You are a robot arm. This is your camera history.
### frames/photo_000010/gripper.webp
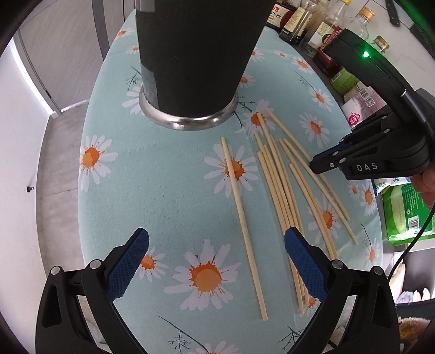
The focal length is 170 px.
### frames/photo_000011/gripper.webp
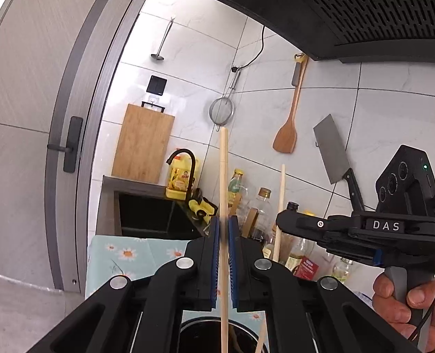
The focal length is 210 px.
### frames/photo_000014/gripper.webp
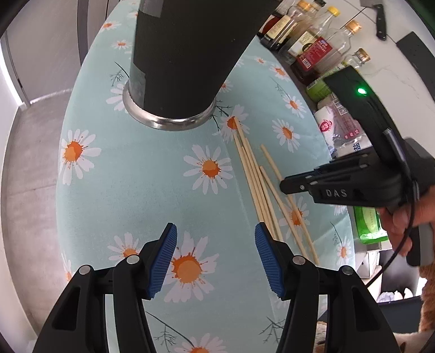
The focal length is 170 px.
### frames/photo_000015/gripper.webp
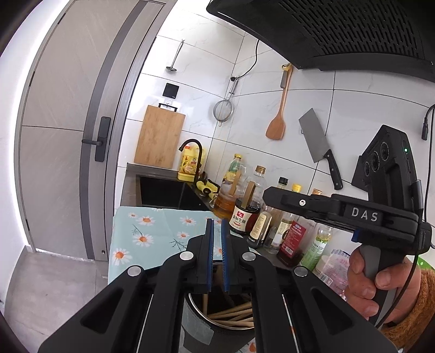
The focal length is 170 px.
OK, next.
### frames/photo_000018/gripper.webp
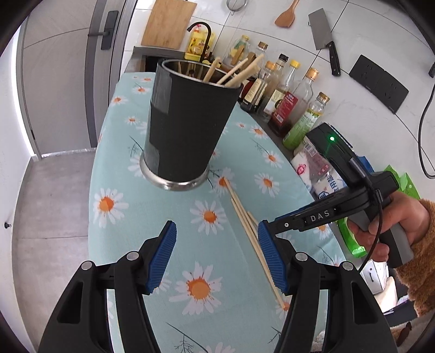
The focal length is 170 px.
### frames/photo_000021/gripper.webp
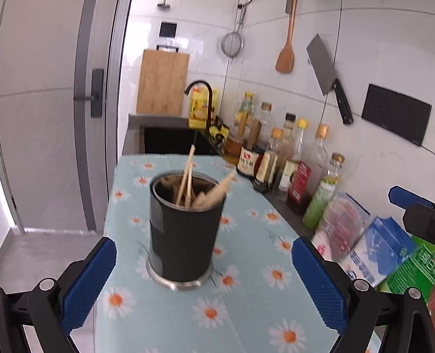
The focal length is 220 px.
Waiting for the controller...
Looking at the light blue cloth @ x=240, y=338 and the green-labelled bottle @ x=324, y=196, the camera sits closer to the light blue cloth.
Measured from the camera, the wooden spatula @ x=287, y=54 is 669 millimeters away.
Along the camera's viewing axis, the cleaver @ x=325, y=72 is 515 millimeters out.
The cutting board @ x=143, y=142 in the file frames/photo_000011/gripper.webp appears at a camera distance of 1018 millimeters.
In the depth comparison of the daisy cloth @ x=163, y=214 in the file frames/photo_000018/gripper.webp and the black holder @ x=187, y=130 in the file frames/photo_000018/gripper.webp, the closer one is the black holder.
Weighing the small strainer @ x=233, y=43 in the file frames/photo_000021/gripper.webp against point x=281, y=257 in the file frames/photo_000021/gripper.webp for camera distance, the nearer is point x=281, y=257 in the file frames/photo_000021/gripper.webp.
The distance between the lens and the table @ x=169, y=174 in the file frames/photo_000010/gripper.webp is 150 millimeters.
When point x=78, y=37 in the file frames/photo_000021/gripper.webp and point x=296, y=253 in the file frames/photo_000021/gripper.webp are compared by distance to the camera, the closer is point x=296, y=253 in the file frames/photo_000021/gripper.webp.
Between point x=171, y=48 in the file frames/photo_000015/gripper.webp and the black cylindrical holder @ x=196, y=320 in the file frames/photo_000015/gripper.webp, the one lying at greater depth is point x=171, y=48 in the file frames/photo_000015/gripper.webp.
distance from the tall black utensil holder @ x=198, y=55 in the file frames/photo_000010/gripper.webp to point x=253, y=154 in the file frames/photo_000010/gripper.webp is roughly 115 millimeters
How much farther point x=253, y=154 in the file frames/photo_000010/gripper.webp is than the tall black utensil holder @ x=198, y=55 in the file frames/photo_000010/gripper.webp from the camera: 84 millimeters.
